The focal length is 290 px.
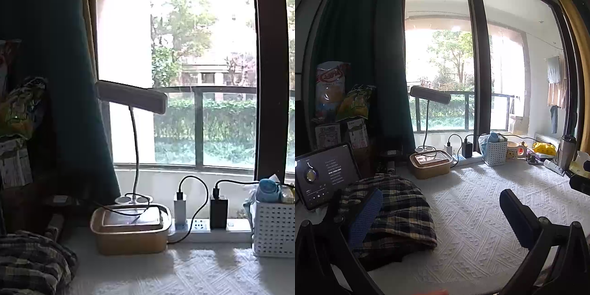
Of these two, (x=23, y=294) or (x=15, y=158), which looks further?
(x=15, y=158)

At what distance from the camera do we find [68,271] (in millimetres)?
439

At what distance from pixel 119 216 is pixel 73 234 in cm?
15.0

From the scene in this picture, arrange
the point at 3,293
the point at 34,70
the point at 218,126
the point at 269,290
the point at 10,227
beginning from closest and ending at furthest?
the point at 3,293 → the point at 269,290 → the point at 10,227 → the point at 34,70 → the point at 218,126

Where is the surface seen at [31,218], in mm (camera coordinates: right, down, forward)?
(-270, 149, 618)

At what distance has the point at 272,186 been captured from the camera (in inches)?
19.65

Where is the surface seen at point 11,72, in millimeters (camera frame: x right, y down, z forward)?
(-387, -238, 755)

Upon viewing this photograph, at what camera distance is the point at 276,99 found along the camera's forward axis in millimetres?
604

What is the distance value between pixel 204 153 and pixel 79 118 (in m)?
1.58

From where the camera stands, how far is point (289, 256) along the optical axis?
0.48 metres

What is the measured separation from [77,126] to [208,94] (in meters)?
1.51

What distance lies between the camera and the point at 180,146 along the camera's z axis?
7.149 ft

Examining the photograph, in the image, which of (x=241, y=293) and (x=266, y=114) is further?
(x=266, y=114)

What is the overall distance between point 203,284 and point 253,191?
0.696 feet

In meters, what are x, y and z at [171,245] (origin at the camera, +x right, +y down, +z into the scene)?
(0.050, 0.205, 0.583)

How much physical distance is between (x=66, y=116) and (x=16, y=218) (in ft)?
0.83

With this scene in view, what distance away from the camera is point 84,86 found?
1.996ft

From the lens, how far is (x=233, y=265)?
0.48 metres

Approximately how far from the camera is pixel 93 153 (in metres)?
0.66

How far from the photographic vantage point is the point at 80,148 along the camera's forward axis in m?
0.66

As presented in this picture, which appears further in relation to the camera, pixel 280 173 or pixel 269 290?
pixel 280 173

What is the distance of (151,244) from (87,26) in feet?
1.58

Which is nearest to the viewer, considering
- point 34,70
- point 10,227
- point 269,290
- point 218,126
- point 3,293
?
point 3,293
